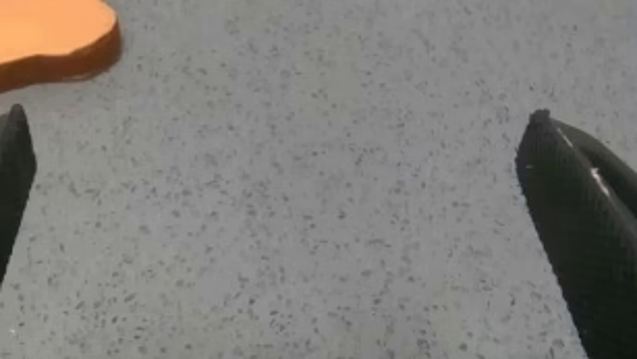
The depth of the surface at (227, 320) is twenty-nine centimetres.
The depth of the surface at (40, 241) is thirty-one centimetres.
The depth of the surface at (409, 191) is thirty-five centimetres.
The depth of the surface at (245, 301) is thirty centimetres.
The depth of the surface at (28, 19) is thirty-eight centimetres.
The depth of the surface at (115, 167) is thirty-four centimetres.
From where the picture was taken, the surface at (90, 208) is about thirty-two centimetres away.
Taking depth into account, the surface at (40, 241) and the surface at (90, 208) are three centimetres apart.
